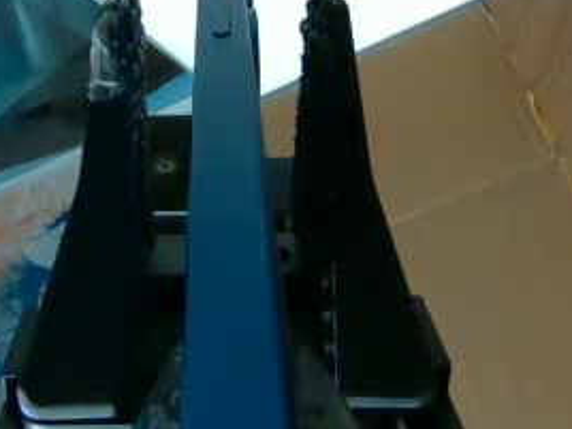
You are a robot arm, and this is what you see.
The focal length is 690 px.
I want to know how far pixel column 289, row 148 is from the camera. Looks like 0.931 m.
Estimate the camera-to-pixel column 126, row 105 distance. About 0.121 m.
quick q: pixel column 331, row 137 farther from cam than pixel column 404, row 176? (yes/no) No.
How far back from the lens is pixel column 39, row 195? The camera is 0.999 m from pixel column 39, row 195.
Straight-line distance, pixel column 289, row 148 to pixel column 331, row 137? Looks like 0.808 m.
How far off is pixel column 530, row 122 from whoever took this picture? Close to 0.880 m.
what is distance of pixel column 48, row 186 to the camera That's 0.998 m.
